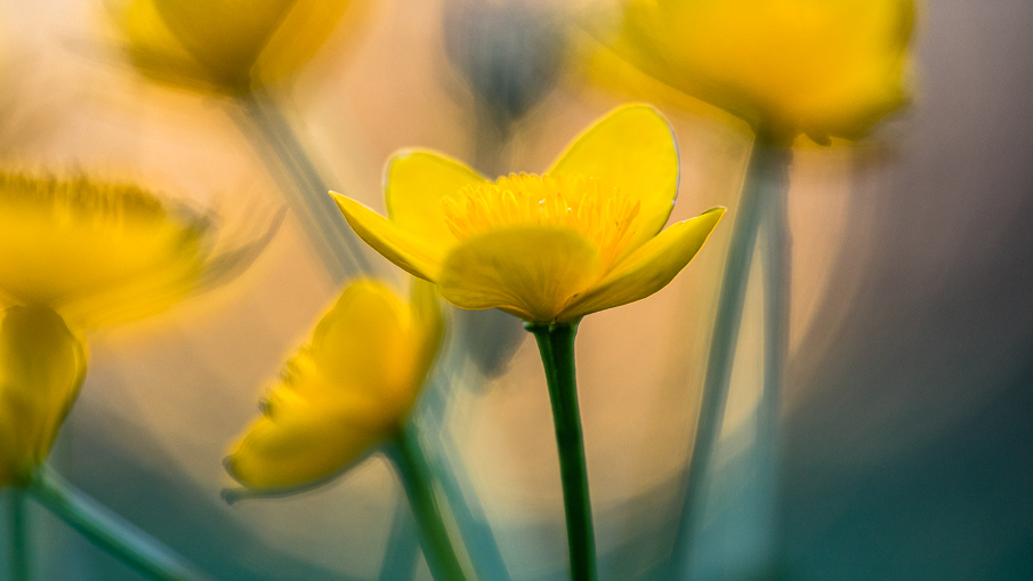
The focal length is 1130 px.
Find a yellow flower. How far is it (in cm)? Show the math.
Pixel: (541, 223)
Edge pixels: (363, 239), (723, 209)
Size in the image = √((723 − 363)² + (239 − 209)²) = 361 px
Physical size ≈ 3.0 cm
Depth = focal length × physical size ÷ size in the image = 1130 × 3.0 ÷ 361 = 9.4 cm
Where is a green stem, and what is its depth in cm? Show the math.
Pixel: (725, 339)
Edge pixels: (676, 565), (766, 142)
Size in the image = √((766 − 676)² + (565 − 142)²) = 432 px
Physical size ≈ 4.4 cm
Depth = focal length × physical size ÷ size in the image = 1130 × 4.4 ÷ 432 = 11.5 cm
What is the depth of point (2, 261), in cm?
10.7
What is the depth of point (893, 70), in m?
0.121
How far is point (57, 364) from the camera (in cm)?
9.7
